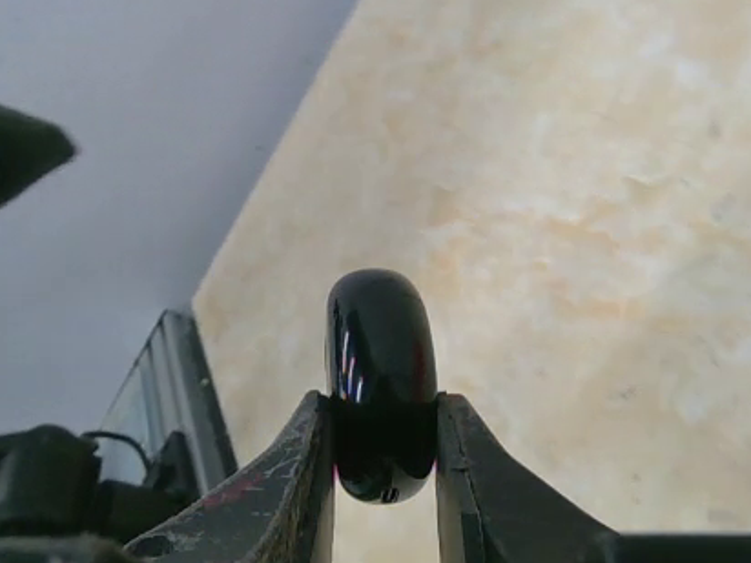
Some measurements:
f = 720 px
Operator: What's the actual width across the tiny black earbud, in inches?
Robot: That'd be about 0.8 inches.
Operator: From the camera, how far is the tiny black earbud, in inches?
Robot: Close to 5.1 inches.
Operator: So how long's the tiny black earbud, in inches?
Robot: About 1.8 inches, I think.
